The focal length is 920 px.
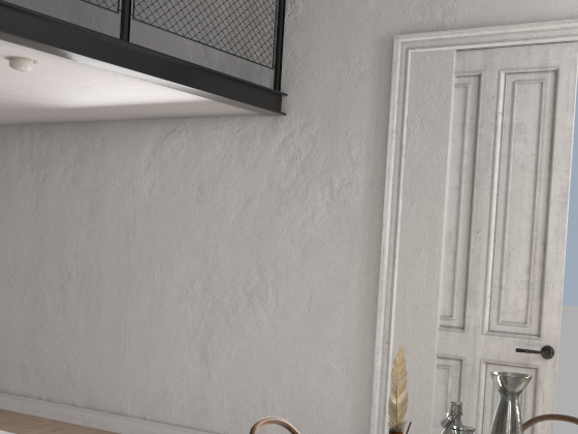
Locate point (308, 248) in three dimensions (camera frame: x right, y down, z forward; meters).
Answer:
(0.13, 0.22, 6.31)

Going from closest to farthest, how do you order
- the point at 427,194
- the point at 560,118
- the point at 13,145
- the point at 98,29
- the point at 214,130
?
the point at 560,118, the point at 427,194, the point at 214,130, the point at 98,29, the point at 13,145

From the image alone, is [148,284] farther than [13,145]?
No

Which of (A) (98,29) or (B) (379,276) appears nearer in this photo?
(B) (379,276)

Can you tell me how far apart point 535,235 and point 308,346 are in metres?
1.77

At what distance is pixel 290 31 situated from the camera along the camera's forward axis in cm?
653

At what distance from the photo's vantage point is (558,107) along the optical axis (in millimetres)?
5392

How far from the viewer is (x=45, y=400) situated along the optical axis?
25.4ft

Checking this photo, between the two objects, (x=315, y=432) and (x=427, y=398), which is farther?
(x=315, y=432)

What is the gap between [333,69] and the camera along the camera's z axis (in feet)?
20.7

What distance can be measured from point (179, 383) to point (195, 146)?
179cm

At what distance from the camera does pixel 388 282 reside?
233 inches

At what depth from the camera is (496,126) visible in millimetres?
5600

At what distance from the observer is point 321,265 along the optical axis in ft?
20.5

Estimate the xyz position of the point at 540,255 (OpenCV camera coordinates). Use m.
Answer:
(1.50, 0.23, 5.40)

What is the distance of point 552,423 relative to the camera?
525 centimetres

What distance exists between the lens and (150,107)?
21.9ft

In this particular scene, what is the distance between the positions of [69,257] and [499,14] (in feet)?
13.2

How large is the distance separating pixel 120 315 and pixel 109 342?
243 mm

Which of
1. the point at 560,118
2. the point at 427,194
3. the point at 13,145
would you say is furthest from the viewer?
the point at 13,145

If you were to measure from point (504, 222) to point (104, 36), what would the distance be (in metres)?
2.55

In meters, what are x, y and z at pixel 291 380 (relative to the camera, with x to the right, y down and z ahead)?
(0.02, 1.14, 6.32)

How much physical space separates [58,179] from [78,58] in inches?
115
